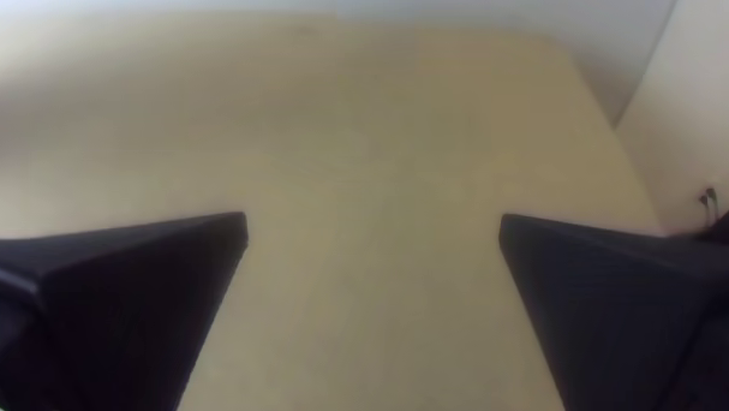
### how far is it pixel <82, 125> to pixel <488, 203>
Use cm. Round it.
34 cm

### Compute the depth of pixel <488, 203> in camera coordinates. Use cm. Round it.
29 cm

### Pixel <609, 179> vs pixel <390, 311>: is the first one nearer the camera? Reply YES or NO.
NO

